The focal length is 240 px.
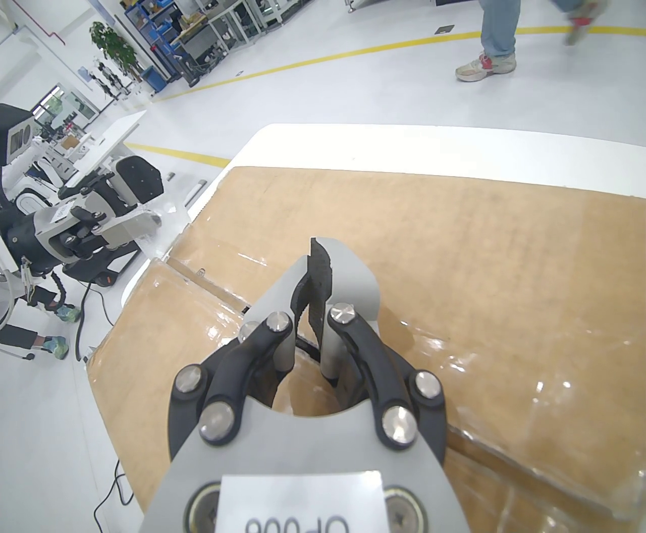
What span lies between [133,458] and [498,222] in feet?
0.780

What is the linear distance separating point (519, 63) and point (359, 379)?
6.682ft

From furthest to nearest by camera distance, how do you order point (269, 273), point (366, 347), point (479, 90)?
point (479, 90), point (269, 273), point (366, 347)

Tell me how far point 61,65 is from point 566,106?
7354mm

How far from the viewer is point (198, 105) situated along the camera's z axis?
330.4 cm

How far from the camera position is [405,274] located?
11.7 cm

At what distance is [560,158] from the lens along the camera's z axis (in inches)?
10.48

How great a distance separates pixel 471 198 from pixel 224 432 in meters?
0.136

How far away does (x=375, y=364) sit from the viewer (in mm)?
69

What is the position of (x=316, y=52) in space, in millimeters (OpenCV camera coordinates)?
(24, -2206, 2529)

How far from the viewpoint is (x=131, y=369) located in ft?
0.549

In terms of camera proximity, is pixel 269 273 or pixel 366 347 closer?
pixel 366 347

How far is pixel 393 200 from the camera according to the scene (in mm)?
139

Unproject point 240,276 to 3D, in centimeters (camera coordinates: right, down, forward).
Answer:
(-5.2, 1.5, 16.7)

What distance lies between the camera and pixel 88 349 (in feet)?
5.114

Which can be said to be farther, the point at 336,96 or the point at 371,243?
the point at 336,96

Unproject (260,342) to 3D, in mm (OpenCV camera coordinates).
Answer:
(-17, 28, 76)

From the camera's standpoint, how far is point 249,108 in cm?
248.8

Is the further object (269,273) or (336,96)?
(336,96)

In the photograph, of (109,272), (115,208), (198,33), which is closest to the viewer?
(115,208)

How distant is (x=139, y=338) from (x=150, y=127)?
481.5cm

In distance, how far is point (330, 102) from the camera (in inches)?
73.97

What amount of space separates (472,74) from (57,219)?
191.1 centimetres
